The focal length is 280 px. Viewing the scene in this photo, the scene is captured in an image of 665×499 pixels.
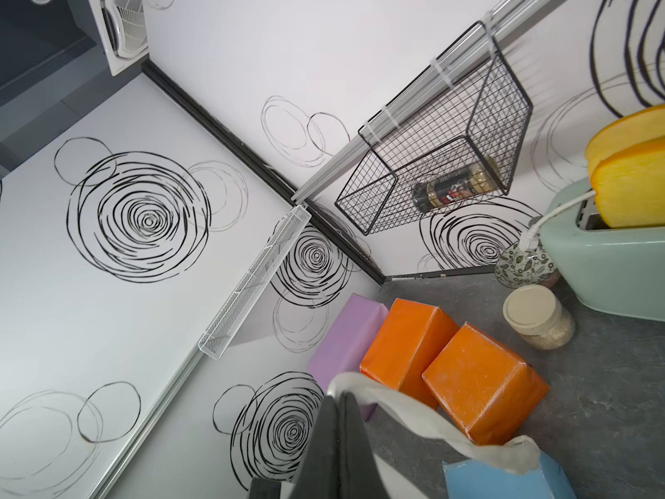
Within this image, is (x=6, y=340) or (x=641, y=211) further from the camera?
(x=6, y=340)

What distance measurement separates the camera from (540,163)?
1.510 ft

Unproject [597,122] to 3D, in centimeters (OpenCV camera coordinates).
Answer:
(36.6, -16.4, 37.7)

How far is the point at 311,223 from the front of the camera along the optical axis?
37.71 inches

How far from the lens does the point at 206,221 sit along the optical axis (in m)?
0.807

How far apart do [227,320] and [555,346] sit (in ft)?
2.311

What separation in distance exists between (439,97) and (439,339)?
1.340 feet

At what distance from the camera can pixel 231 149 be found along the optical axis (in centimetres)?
85.2

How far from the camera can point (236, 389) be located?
2.580 feet

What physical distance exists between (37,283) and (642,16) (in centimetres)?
108.0

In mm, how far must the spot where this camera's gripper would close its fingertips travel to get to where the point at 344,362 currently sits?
589

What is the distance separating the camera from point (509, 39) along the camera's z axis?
1.129ft

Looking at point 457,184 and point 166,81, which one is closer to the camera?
point 457,184

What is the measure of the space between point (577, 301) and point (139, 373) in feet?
3.078

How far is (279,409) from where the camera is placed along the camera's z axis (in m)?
0.833

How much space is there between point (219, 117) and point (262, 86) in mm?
252

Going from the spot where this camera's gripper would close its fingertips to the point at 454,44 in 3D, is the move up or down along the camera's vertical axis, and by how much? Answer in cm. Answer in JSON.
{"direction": "up", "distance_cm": 29.8}

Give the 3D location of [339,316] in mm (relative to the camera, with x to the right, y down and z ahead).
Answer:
(21, 179, 800)

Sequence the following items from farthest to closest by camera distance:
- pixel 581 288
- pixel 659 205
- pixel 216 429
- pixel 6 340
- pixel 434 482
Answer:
pixel 216 429 → pixel 6 340 → pixel 434 482 → pixel 581 288 → pixel 659 205

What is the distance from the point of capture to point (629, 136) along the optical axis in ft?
0.989

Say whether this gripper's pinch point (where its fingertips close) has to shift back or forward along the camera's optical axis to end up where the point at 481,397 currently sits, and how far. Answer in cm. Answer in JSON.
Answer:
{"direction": "forward", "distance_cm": 32.4}

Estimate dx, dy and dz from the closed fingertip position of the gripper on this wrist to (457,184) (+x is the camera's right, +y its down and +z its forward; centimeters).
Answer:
(14.9, -12.3, 23.8)

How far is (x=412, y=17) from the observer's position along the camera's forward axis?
0.387 m

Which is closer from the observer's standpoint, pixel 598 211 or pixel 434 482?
pixel 598 211

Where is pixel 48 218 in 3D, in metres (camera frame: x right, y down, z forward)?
(-0.652, -0.066, 0.649)

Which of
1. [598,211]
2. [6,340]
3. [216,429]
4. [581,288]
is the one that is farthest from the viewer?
[216,429]

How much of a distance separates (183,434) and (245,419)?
0.499 feet
